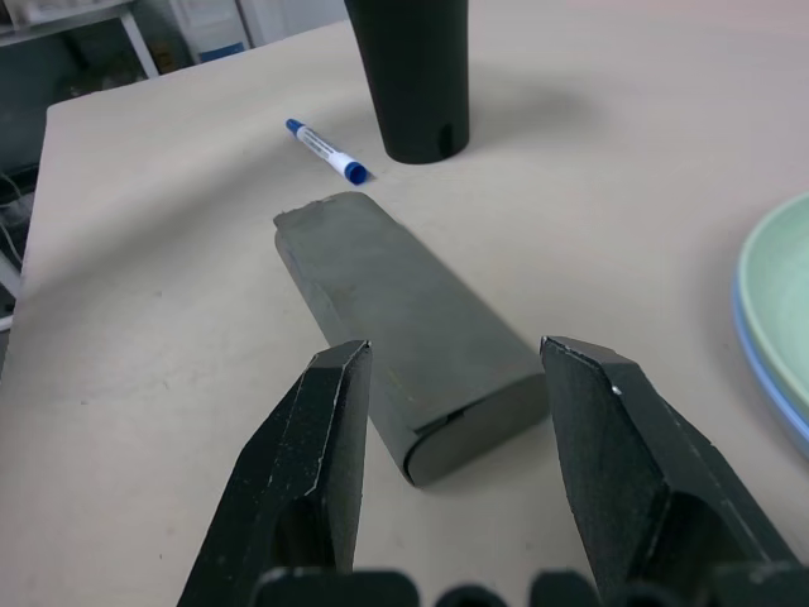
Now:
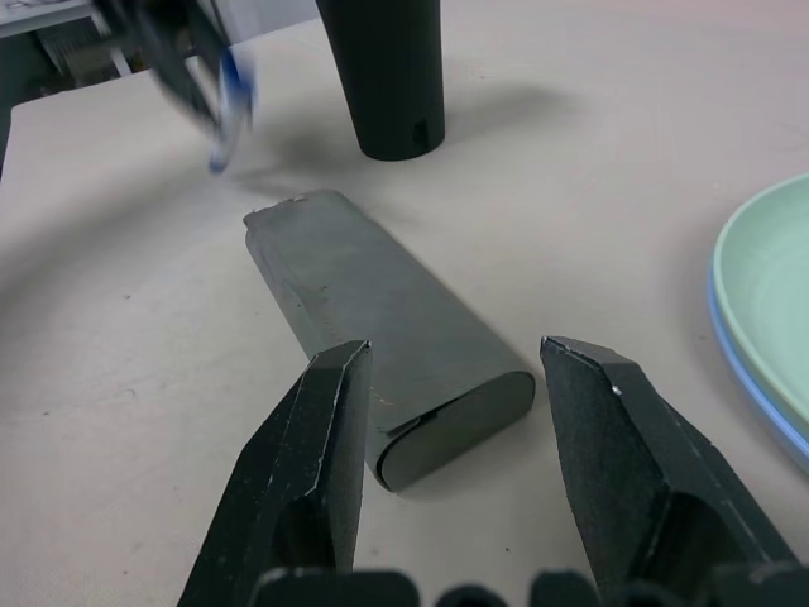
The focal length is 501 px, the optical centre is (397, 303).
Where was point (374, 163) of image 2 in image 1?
[400, 166]
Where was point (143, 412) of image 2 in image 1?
[175, 404]
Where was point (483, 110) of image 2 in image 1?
[509, 114]
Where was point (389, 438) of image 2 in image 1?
[417, 435]
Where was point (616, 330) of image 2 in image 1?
[639, 336]
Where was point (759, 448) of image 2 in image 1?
[782, 456]
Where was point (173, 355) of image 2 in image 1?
[204, 350]
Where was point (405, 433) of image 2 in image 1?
[432, 431]
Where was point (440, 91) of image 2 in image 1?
[467, 96]
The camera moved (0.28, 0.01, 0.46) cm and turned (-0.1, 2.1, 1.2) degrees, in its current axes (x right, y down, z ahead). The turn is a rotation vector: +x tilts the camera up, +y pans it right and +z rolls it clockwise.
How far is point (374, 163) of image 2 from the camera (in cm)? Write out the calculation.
Match in image 1: (400, 166)
Lens distortion: small
Without the rotation = (400, 166) rotated by (0.1, -2.1, -1.2) degrees = (379, 165)
Shift in x = 379 − 374 = 5 px, too small to triangulate
Depth by eye ≈ 32.0 cm
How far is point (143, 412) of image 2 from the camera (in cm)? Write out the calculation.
Match in image 1: (175, 404)
Lens distortion: small
Without the rotation = (175, 404) rotated by (0.1, -2.1, -1.2) degrees = (155, 410)
Shift in x = 155 − 143 = 12 px
Pixels from centre = 155 − 397 = -242 px
Depth = (focal length × move right − pixels from centre × move ahead) ÷ shift = (501 × 0.28 − (-242) × 0.46) ÷ 12 = (140.28 − (-111.32)) ÷ 12 = 251.6 ÷ 12 = 21.0 cm
